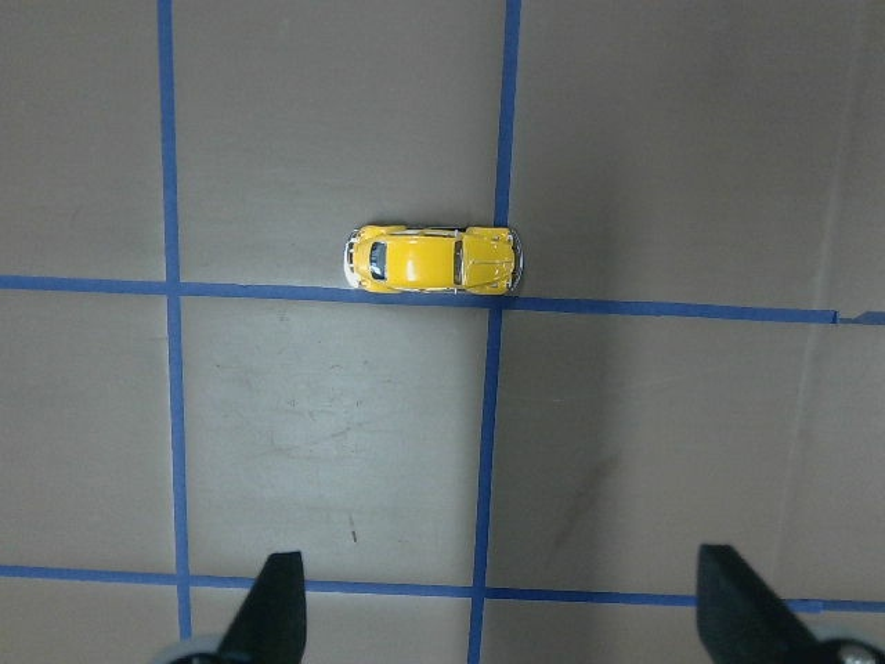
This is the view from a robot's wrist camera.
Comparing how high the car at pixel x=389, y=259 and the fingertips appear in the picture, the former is higher.
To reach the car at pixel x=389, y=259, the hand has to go left.
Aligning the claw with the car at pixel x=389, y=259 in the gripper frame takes 53 mm left and 77 mm up.
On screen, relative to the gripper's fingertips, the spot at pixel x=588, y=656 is lower.
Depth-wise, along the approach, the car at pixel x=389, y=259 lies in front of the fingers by 283 mm.
